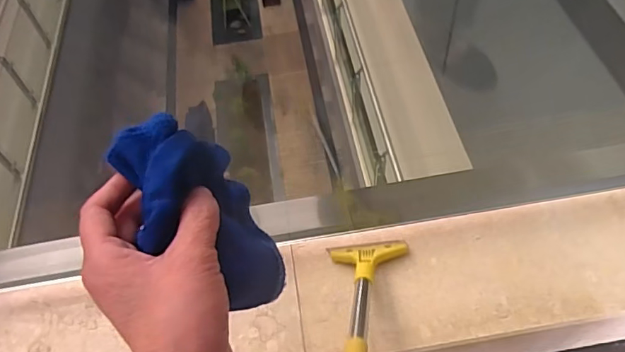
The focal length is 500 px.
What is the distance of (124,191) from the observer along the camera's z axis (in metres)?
0.299

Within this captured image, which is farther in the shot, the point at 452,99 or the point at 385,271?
the point at 452,99

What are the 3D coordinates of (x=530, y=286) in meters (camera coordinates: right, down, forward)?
(0.265, 0.134, 0.604)

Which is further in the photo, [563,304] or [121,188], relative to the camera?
[563,304]

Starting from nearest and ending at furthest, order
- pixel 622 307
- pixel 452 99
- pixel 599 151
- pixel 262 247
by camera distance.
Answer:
pixel 262 247
pixel 622 307
pixel 599 151
pixel 452 99

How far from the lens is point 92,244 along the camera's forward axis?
259 millimetres

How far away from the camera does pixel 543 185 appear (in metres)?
0.934

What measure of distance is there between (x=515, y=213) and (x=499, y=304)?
0.133 m

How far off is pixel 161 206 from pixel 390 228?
0.447 meters

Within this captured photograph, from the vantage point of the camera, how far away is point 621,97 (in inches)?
33.09

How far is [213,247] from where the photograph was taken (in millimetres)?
263

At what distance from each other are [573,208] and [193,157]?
54.6 centimetres

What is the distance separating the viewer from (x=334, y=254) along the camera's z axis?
2.078 ft

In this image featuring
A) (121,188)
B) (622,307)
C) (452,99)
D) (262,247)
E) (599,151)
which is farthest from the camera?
(452,99)

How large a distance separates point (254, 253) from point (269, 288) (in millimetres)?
38

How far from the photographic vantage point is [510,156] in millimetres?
958

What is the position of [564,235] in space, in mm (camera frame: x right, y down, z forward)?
(321, 76, 634)

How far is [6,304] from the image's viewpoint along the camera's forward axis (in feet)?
2.111

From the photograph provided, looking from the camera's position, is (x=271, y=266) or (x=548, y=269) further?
(x=548, y=269)

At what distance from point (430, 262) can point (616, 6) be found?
1.924 feet

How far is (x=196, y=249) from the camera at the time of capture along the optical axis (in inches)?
9.91

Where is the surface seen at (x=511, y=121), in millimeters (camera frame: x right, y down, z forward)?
(376, -102, 939)

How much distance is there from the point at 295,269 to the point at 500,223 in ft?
0.905
